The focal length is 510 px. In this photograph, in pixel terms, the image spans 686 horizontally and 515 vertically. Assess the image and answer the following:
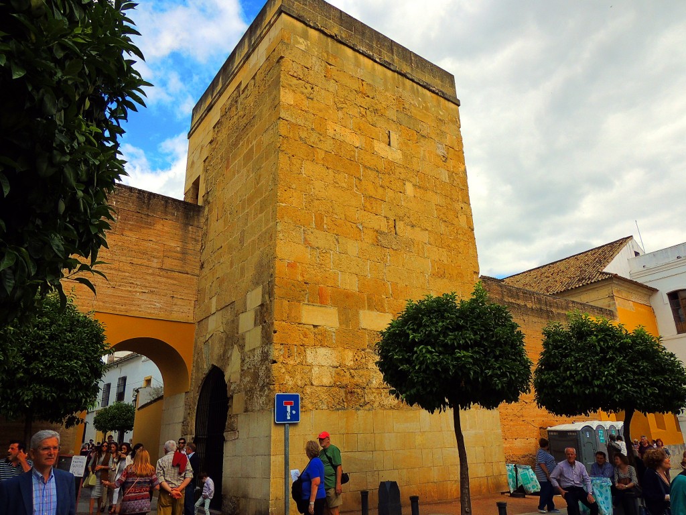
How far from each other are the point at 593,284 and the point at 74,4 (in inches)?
825

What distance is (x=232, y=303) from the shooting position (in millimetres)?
9117

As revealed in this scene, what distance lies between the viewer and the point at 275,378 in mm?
7355

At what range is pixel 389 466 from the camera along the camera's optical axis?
8.17 meters

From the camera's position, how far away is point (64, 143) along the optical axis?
278 centimetres

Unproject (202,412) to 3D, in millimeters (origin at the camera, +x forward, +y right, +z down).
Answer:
(9508, -2630, 2893)

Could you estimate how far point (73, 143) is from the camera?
287 centimetres

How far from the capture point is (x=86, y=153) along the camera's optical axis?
9.84 feet

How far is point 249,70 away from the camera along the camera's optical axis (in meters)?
10.3

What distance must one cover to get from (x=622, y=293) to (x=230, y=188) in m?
17.0

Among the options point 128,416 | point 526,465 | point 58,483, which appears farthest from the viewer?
point 128,416

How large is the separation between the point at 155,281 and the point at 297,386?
457 centimetres

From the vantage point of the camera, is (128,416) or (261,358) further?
(128,416)

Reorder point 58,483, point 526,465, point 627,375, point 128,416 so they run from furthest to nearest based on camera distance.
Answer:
point 128,416
point 526,465
point 627,375
point 58,483

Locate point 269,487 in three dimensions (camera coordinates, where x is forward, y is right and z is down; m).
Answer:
(6.85, -0.99, 3.11)

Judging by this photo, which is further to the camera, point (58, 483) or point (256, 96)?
point (256, 96)

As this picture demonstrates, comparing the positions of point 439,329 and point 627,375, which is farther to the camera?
point 627,375

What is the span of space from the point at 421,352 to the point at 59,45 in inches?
210

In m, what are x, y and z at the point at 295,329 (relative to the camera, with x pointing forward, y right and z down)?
(7.82, -0.73, 1.11)

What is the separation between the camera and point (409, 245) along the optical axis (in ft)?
32.5

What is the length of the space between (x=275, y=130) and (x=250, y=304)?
3033mm

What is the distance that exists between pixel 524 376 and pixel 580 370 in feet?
8.39

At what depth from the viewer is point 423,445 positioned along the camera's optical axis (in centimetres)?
879
